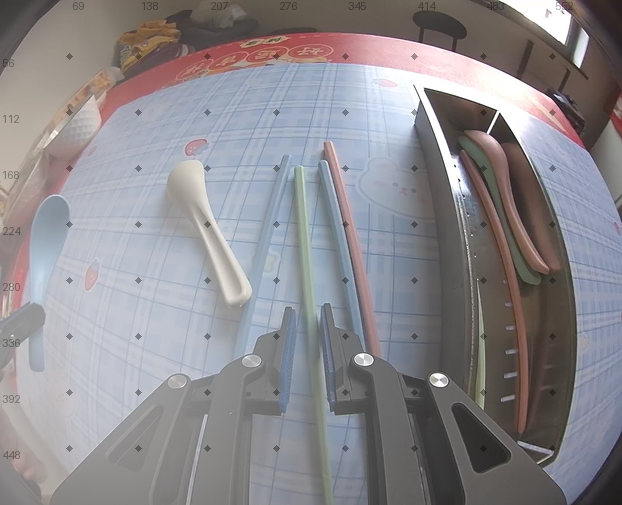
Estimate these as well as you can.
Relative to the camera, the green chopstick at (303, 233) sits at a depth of 6 inches.
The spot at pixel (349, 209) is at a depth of 6 inches.
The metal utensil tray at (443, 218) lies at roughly 5 inches from the camera.
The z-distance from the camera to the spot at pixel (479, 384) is 4 inches.
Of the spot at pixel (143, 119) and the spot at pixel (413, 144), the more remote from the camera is the spot at pixel (143, 119).
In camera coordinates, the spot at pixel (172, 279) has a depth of 6 inches.
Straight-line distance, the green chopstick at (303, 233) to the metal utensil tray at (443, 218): 3 inches.
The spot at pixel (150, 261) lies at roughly 6 inches from the camera.
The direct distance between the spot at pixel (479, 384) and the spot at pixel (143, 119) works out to 18 inches.
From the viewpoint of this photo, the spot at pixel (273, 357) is 3 inches away.
